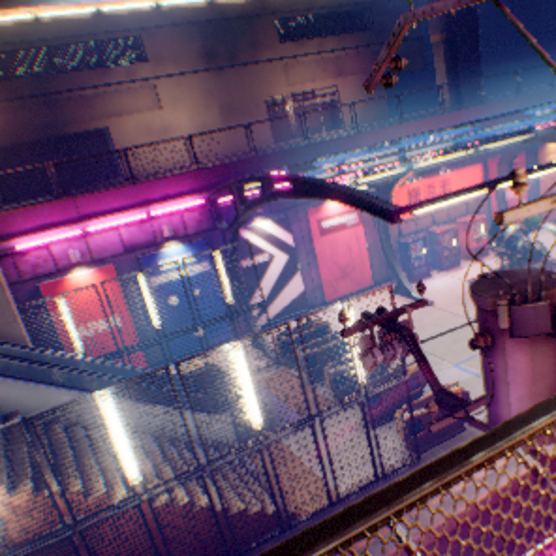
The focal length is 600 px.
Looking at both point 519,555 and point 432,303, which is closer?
point 519,555

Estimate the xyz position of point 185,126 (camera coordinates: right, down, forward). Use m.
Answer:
(-6.03, -10.29, 44.97)

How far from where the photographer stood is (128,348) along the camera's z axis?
20.5 metres

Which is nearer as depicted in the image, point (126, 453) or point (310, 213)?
point (126, 453)

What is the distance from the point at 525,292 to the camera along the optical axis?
201 inches

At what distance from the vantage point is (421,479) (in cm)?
121

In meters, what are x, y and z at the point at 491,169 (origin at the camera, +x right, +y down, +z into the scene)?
(11.08, -5.45, 30.17)

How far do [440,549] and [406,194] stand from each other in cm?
1877

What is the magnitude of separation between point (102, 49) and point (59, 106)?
4.84 metres

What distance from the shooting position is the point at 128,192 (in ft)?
78.0

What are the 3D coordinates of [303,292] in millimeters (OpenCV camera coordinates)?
(1319, 751, 27063)

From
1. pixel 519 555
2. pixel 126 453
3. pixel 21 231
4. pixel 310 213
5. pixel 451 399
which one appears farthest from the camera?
pixel 310 213

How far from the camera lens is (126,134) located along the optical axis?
4358cm

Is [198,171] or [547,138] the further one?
[198,171]

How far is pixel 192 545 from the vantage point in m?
12.8

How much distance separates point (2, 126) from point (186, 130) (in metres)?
11.2

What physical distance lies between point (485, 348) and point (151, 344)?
16488 mm

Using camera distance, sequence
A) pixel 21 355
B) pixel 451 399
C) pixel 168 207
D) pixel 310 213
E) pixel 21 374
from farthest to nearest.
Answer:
1. pixel 310 213
2. pixel 168 207
3. pixel 21 355
4. pixel 21 374
5. pixel 451 399

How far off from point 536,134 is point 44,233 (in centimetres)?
1672

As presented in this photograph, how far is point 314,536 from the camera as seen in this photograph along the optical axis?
113 cm

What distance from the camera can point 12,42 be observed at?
133 feet

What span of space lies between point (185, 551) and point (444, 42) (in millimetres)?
36119

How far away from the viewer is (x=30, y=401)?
15.1 meters
